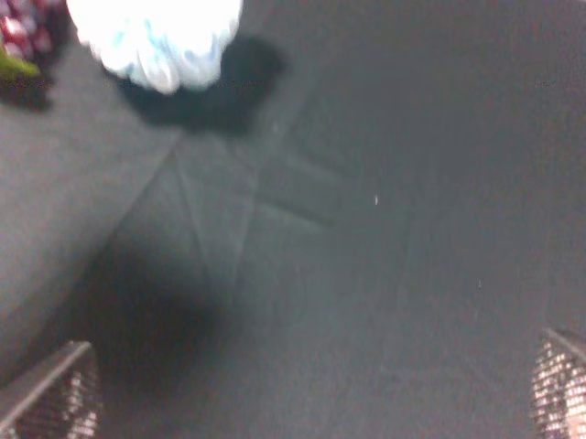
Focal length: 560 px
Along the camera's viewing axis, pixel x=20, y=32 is 48.0 cm out.
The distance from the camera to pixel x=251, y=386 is 35.4 cm.
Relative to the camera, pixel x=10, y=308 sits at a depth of 38.0 cm.
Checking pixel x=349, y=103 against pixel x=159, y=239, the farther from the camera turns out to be pixel x=349, y=103.
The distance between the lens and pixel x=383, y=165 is 45.5 cm.
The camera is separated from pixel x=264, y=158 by 45.7 cm.
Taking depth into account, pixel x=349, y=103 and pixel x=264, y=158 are 9.7 cm apart.
